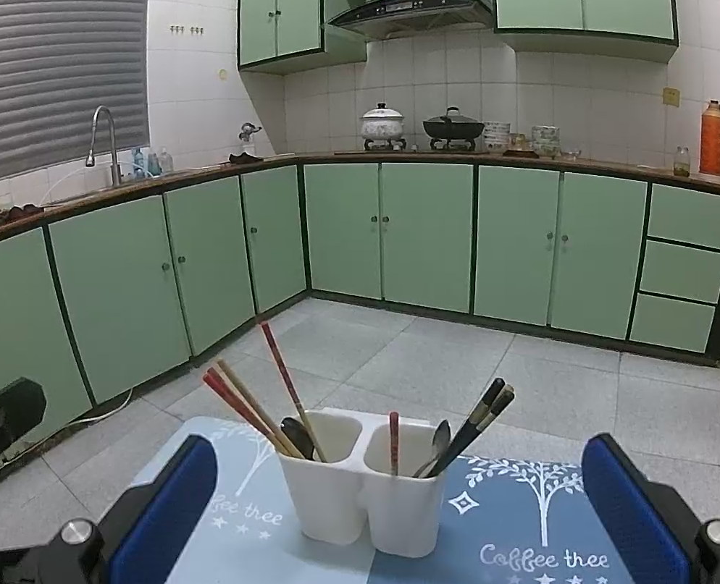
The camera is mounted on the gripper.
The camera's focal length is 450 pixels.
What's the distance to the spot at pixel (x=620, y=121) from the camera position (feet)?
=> 6.0 ft
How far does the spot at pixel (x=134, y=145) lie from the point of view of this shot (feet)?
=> 6.4 ft
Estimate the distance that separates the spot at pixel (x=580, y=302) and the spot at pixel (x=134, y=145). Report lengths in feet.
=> 7.3 ft
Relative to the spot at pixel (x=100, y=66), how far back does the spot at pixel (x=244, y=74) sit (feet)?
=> 2.6 ft
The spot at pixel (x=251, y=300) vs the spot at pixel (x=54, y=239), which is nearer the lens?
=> the spot at pixel (x=54, y=239)
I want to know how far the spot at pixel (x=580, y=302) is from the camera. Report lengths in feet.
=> 5.7 ft
